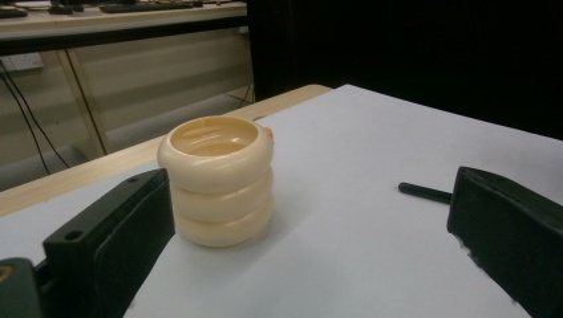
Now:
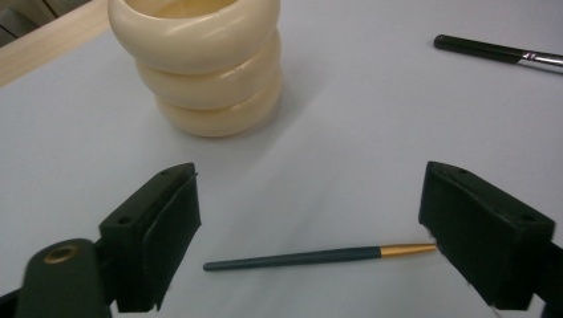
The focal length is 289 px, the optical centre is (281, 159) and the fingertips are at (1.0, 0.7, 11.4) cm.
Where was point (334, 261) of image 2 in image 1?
out of view
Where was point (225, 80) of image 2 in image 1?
[226, 200]
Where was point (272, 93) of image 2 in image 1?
[264, 215]
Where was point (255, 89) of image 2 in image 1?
[250, 210]
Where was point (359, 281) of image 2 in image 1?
out of view
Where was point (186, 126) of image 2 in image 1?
[192, 236]
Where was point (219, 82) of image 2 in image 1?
[222, 201]
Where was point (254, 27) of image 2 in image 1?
[251, 165]
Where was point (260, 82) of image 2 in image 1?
[254, 205]
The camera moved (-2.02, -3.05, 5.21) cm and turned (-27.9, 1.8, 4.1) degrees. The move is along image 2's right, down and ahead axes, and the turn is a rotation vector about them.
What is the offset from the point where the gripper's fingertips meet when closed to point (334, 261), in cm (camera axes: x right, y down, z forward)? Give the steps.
Same point in image 1: out of view, so can't triangulate
Depth by eye ≈ 18.0 cm
Right of the camera = (x − centre x) × depth / focal length = (334 − 281) × 18.0 / 289 = 3.3 cm
Down from the camera = (y − centre y) × depth / focal length = (261 − 159) × 18.0 / 289 = 6.4 cm
Offset = (right, down, depth) − fingertips = (3.3, 6.4, 18.0) − (1.0, 0.7, 11.4) = (2.3, 5.7, 6.6) cm
Would closing now pinch that exact spot? no
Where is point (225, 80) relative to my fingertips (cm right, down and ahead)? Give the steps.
Same point in image 1: (226, 200)
Lens distortion: small, but the parallax is too slight for a reliable depth
Depth by eye ≈ 17.8 cm
Right of the camera = (x − centre x) × depth / focal length = (225 − 281) × 17.8 / 289 = -3.4 cm
Down from the camera = (y − centre y) × depth / focal length = (80 − 159) × 17.8 / 289 = -4.9 cm
Offset = (right, down, depth) − fingertips = (-3.4, -4.9, 17.8) − (1.0, 0.7, 11.4) = (-4.4, -5.6, 6.4) cm
Would closing now pinch that exact spot? no
